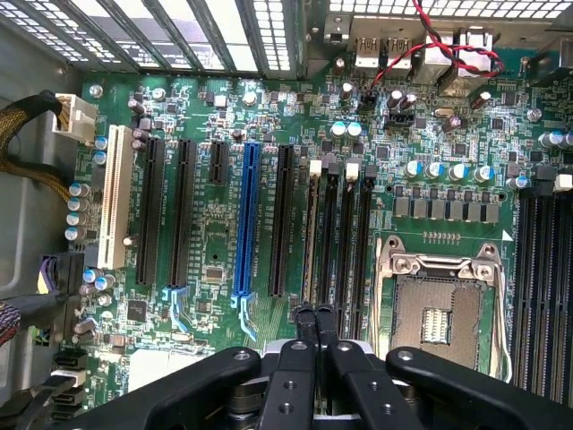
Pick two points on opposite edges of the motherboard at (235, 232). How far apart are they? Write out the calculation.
Physical span ≈ 27.6 cm
Edges: (71, 242), (519, 215)
Span in pixels = √((519 - 71)² + (242 - 215)²) = 449 px
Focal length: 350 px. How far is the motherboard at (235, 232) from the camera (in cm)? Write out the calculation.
Distance from the camera = focal length × physical span / span in pixels = 350 × 27.6 / 449 = 21.5 cm
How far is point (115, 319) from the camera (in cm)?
22.0
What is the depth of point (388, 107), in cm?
21.3
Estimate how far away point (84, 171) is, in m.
0.223
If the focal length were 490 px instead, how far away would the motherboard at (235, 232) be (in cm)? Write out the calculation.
Distance from the camera = focal length × physical span / span in pixels = 490 × 27.6 / 449 = 30.1 cm
